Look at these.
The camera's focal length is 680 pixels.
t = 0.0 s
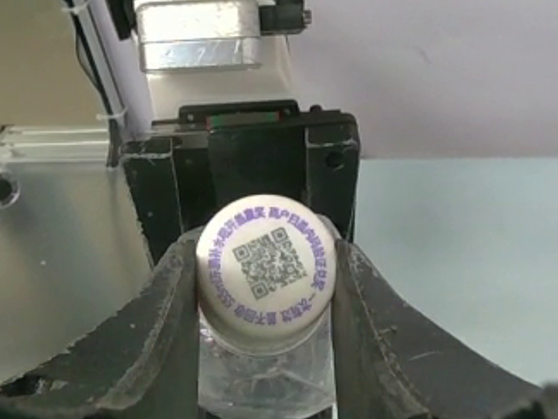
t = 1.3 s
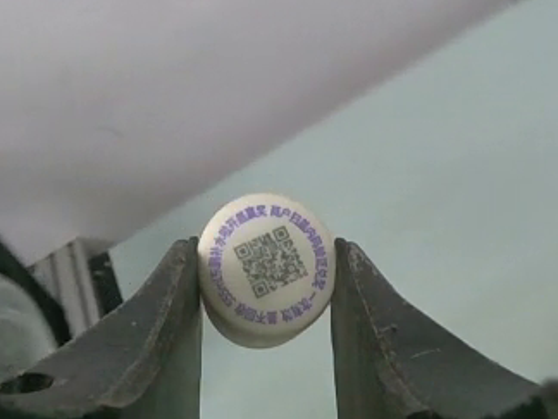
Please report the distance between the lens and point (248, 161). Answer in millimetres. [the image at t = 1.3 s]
959 millimetres
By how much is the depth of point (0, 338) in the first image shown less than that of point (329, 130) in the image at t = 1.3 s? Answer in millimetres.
155 millimetres
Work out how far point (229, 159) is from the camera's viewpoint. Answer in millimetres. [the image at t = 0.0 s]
282 millimetres
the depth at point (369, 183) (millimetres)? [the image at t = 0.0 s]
835 millimetres
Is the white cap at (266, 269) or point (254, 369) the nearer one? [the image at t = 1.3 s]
The white cap at (266, 269)
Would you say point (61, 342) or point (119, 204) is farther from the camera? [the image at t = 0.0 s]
Point (119, 204)
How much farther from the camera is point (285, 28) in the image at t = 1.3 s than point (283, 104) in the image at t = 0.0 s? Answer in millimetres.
589 millimetres
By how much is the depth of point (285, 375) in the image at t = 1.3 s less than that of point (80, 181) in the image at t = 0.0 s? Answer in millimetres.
263 millimetres
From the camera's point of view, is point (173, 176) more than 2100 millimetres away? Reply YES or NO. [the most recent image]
NO
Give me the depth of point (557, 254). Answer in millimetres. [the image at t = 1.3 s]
624 millimetres
